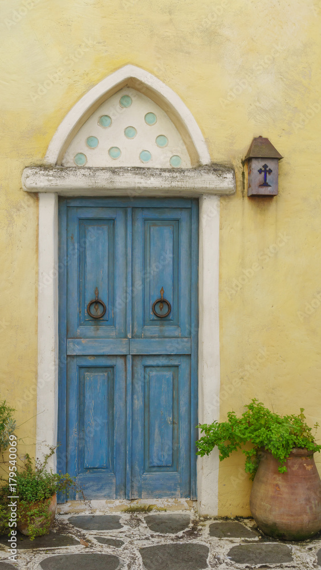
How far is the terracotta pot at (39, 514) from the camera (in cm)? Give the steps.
Endpoints: (55, 493), (22, 533)
Actual size: about 33.9 cm
Apparent size = sqrt((55 - 22)^2 + (533 - 493)^2) = 52 px
Focal length: about 480 px
Distance = focal length * actual size / apparent size = 480 * 33.9 / 52 = 312.9 cm
